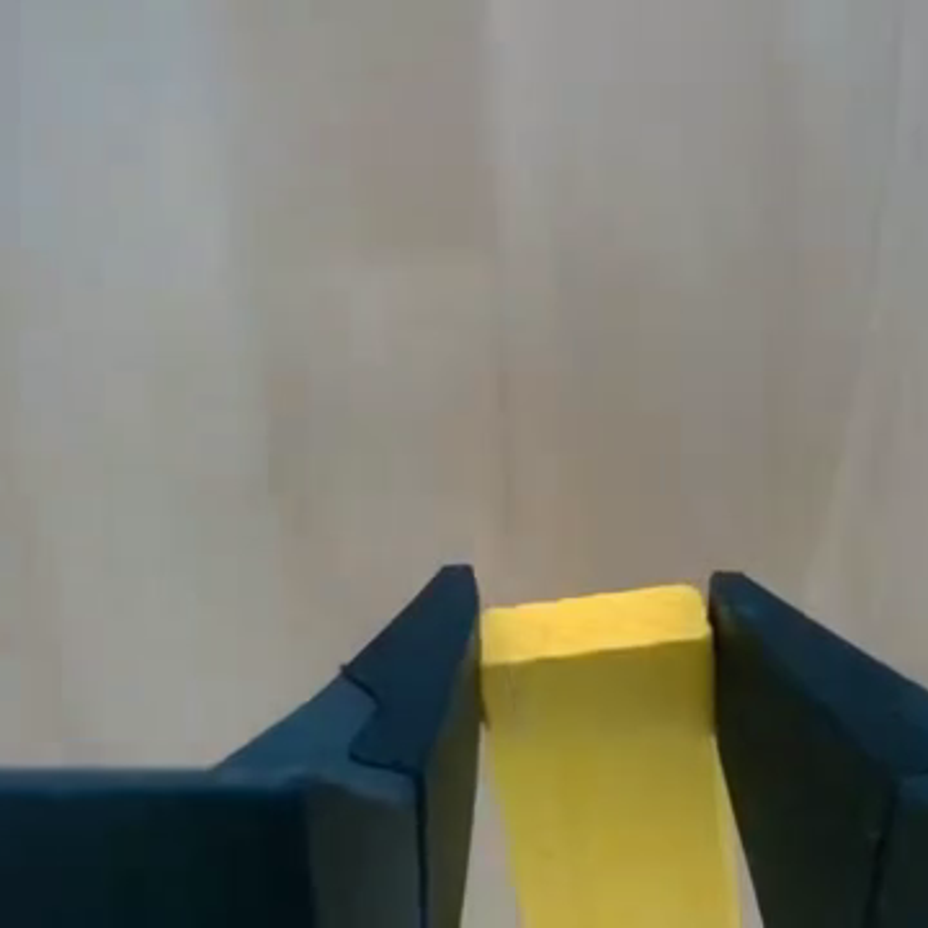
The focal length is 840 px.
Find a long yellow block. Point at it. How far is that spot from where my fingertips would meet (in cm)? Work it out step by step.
Where the fingertips would meet: at (600, 617), depth ≈ 11.0 cm
Long yellow block: at (599, 671), depth ≈ 9.3 cm
Forward = object depth − fingertip depth = 9.3 − 11.0 = -1.7 cm
Right of the fingertips ≈ -0.2 cm
Down from the fingertips ≈ 0.3 cm
Distance = √(forward² + right² + down²) = √((-1.7)² + (-0.2)² + 0.3²) = 1.7 cm
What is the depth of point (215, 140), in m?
0.156
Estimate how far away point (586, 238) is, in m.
0.161
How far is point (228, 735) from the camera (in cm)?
18.0
